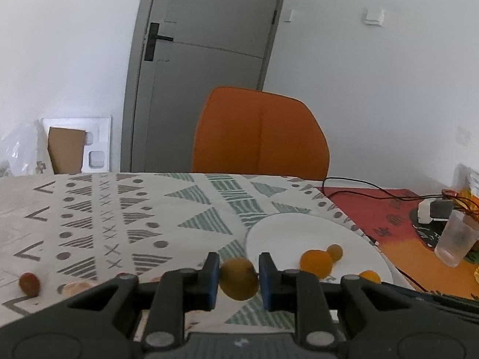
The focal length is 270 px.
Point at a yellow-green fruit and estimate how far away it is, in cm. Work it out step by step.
Location: (238, 278)
Edge pixels: (234, 258), (242, 300)
Size in the image = √((242 − 234)² + (300 − 258)²) = 43 px
True size ≈ 2.2 cm
Distance from the camera = focal length × true size ÷ size in the image = 270 × 2.2 ÷ 43 = 13.8 cm
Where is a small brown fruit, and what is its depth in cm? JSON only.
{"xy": [29, 284], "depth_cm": 20.7}
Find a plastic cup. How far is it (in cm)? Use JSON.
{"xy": [463, 231], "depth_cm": 40.9}
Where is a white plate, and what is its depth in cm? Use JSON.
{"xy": [287, 234], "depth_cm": 38.8}
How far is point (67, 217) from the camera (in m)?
0.338
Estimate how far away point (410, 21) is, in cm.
74.1
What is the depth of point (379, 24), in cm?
87.2
